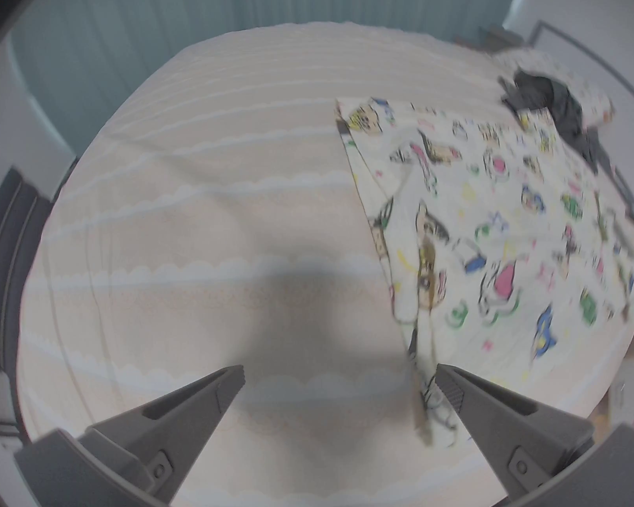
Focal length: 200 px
Is point (464, 187) nearer than 30 cm to the camera or not?
A. No B. Yes
Answer: B
For my depth test, please say which of point (498, 117) and point (327, 241) is the farther object.
A. point (327, 241) B. point (498, 117)
Answer: B
What depth does the camera see point (514, 240) at?
A. 27.4 cm B. 12.9 cm C. 6.1 cm
Answer: B
what depth is point (402, 283) at
A. 8.6 cm B. 12.4 cm C. 5.9 cm D. 4.1 cm
Answer: B
Tell me if point (184, 142) is beyond 38 cm from the camera.
A. Yes B. No
Answer: B
distance from camera to point (219, 258)?
A. 22.9 cm B. 14.1 cm
Answer: B
Tell me the distance between point (498, 117) and point (184, 142).
A. 89.9 cm B. 50.6 cm C. 16.1 cm D. 28.5 cm
Answer: B
